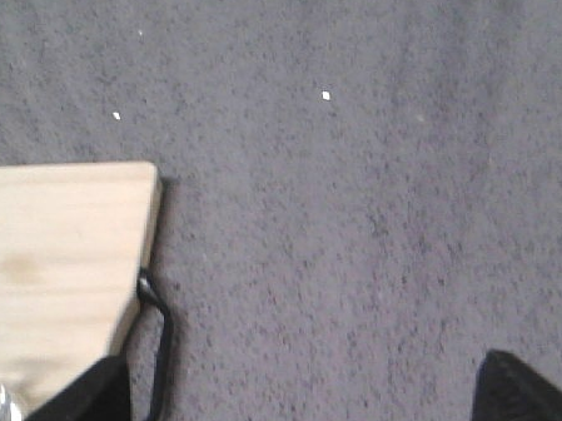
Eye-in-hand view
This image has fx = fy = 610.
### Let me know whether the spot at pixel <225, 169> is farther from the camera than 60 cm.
no

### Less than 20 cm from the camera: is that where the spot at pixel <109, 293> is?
no

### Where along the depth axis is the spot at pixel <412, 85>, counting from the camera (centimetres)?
45.7 cm

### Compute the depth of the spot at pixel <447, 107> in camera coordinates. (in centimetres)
43.7 cm

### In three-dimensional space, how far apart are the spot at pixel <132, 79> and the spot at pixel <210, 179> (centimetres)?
13.5 cm

